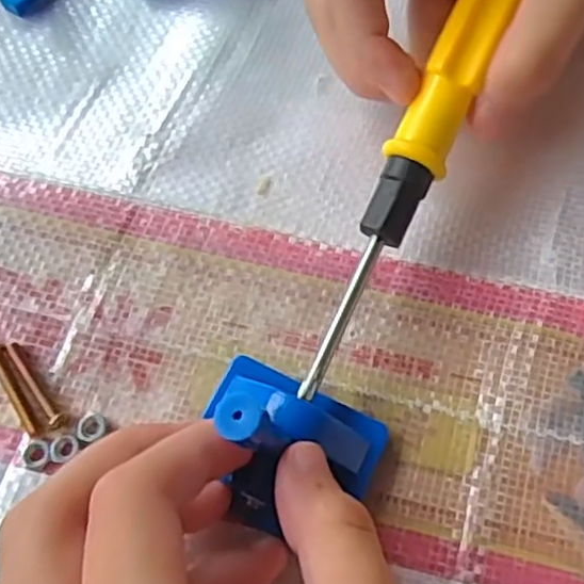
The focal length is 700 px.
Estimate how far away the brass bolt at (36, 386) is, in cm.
18.3
